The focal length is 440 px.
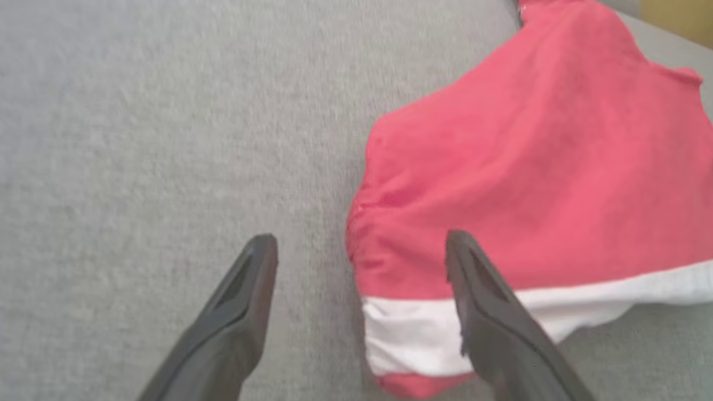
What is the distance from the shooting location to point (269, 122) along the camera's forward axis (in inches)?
7.55

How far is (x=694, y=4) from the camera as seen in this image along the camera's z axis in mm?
674

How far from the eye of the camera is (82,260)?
0.458ft

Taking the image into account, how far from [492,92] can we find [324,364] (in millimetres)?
141

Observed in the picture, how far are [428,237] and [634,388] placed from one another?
129mm

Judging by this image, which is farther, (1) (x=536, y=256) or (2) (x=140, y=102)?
(2) (x=140, y=102)

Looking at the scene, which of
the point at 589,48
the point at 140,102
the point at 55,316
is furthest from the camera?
the point at 589,48

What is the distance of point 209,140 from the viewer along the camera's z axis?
178 millimetres

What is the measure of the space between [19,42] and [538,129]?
215 millimetres

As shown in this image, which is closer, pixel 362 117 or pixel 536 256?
pixel 536 256

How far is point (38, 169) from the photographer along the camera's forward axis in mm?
150

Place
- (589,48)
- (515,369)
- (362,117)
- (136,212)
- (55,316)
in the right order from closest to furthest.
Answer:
(515,369), (55,316), (136,212), (362,117), (589,48)

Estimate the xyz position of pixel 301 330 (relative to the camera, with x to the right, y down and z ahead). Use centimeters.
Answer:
(-1.9, 4.5, 15.0)

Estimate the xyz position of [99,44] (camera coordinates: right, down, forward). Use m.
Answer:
(-0.112, -0.068, 0.189)

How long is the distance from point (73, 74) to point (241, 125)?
0.230 ft

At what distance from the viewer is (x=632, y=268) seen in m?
0.158

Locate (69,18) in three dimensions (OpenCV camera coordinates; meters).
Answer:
(-0.128, -0.082, 0.193)

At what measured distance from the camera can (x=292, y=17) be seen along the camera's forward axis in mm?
241

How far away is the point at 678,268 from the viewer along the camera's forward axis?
0.173m

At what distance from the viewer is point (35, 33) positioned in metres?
0.182

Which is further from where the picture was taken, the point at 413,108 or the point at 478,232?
the point at 413,108

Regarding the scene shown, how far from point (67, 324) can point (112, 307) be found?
13mm

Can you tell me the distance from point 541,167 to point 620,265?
4.5 centimetres
